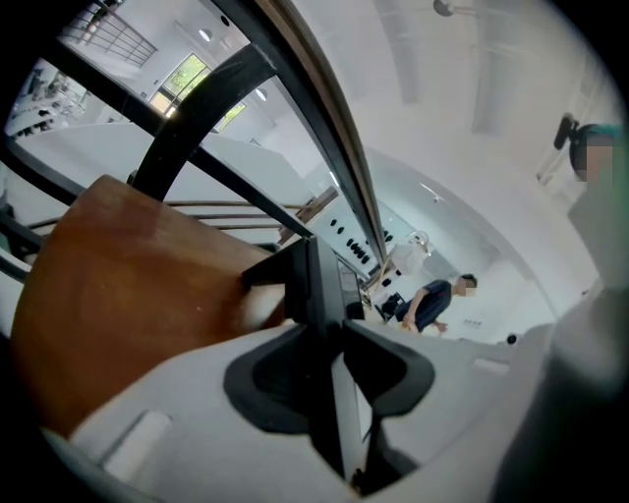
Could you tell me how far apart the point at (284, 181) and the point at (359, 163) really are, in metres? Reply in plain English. Straight line: 1.82 m.
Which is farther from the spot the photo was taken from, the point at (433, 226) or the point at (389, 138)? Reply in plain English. the point at (433, 226)
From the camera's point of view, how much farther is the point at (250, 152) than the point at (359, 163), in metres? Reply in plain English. 1.07 m, approximately.
